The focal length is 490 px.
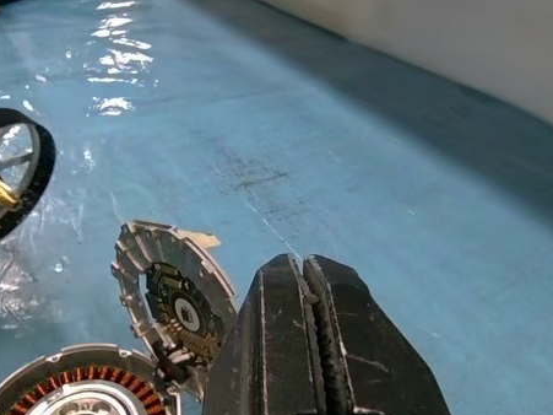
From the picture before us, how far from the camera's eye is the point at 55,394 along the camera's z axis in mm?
223

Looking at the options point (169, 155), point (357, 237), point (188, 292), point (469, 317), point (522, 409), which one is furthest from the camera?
point (169, 155)

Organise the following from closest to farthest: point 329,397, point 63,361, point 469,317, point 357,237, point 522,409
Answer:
point 329,397 < point 63,361 < point 522,409 < point 469,317 < point 357,237

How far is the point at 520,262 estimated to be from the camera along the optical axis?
1.291ft

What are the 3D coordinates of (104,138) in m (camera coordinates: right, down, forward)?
(-0.175, -0.070, 0.483)

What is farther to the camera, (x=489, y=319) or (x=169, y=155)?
(x=169, y=155)

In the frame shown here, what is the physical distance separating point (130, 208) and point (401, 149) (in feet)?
0.940

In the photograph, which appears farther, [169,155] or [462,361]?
[169,155]

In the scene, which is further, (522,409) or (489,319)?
(489,319)

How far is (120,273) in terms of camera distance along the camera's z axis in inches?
8.86

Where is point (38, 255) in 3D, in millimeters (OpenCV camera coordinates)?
(-169, 35, 332)

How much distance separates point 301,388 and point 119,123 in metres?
0.493

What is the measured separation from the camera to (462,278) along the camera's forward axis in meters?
0.372

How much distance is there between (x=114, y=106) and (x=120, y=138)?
7.6cm

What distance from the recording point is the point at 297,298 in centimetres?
7.8

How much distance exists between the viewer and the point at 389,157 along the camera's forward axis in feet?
1.652

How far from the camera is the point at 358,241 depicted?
0.393 meters

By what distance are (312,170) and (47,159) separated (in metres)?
0.272

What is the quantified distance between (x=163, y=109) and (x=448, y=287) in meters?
0.357

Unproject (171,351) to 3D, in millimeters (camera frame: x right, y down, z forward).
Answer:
(-50, 69, 225)

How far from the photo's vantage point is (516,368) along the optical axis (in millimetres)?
306

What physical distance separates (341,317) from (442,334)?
0.910ft

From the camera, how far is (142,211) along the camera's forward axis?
1.294ft
